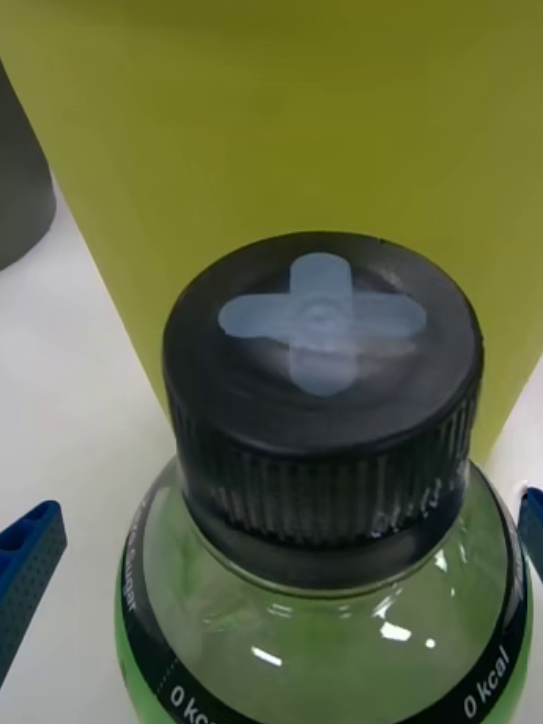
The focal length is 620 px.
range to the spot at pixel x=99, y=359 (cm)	34
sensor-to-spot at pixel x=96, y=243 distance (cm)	17
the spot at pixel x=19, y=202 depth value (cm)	39
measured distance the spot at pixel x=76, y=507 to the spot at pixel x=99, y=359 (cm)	9
